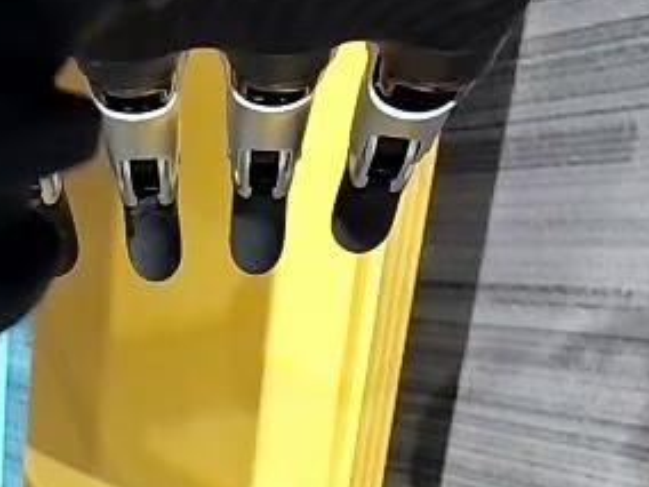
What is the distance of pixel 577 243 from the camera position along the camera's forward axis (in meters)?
0.590

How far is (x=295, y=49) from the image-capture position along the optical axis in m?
0.099

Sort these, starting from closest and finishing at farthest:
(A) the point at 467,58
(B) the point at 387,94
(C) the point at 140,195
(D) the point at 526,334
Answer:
(A) the point at 467,58 < (B) the point at 387,94 < (C) the point at 140,195 < (D) the point at 526,334

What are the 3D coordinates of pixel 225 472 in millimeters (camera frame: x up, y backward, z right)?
(-168, -512, -72)

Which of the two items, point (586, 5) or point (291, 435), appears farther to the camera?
point (586, 5)

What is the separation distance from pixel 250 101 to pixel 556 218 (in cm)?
48.4

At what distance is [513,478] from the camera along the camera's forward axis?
0.589 metres

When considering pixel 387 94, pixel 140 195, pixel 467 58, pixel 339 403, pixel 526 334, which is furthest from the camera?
pixel 526 334

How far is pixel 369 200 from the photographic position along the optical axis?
176 mm

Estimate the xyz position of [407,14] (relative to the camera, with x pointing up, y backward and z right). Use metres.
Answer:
(0.027, -0.096, 0.009)

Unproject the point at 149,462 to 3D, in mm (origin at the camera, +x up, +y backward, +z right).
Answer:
(-183, -575, -146)

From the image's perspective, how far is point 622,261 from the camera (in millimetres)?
570

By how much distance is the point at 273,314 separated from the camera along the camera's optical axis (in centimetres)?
49.3

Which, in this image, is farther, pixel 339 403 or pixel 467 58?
pixel 339 403

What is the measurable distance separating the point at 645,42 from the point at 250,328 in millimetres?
343

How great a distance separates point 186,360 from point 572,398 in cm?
29.9

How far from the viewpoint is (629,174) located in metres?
0.577

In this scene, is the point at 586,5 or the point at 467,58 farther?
the point at 586,5

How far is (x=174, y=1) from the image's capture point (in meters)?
0.083

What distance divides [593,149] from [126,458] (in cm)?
44.4

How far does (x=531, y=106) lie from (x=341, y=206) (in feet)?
1.577

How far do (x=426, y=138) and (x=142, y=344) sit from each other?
47.9 cm

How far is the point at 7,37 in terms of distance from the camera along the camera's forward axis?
0.053 meters
